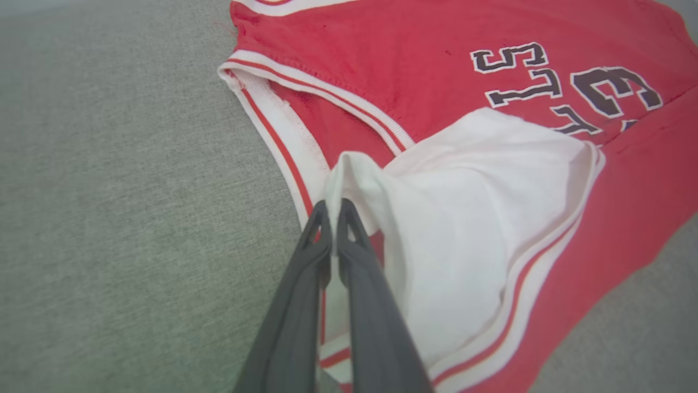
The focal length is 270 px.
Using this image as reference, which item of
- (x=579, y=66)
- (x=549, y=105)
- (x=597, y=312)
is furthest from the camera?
(x=579, y=66)

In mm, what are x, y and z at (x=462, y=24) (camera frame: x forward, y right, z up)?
(212, 91, 130)

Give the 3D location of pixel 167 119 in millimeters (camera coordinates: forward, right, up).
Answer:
(146, -100, 37)

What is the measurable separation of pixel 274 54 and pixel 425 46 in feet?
0.352

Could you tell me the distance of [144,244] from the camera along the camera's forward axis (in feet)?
0.380

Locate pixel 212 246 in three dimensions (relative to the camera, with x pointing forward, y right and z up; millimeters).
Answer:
(118, -60, -27)

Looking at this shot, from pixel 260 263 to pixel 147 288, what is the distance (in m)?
0.047

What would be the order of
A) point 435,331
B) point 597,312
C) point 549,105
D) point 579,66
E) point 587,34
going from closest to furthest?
point 435,331, point 597,312, point 549,105, point 579,66, point 587,34

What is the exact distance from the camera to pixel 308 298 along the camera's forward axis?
0.211 ft

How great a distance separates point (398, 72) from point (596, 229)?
0.143 meters

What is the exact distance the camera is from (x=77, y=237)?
0.374 ft

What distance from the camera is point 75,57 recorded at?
16.6 centimetres

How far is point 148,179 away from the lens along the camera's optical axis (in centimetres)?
12.9

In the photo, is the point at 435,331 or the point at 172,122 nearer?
the point at 435,331

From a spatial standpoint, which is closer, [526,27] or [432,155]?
[432,155]

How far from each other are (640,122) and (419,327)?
220 mm

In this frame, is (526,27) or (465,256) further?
(526,27)

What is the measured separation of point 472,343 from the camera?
0.102 metres

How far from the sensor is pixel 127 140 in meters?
0.138

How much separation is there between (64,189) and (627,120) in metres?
0.344

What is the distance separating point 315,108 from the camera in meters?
0.155

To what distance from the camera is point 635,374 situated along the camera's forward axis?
118mm

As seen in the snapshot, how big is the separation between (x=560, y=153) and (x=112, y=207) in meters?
0.226
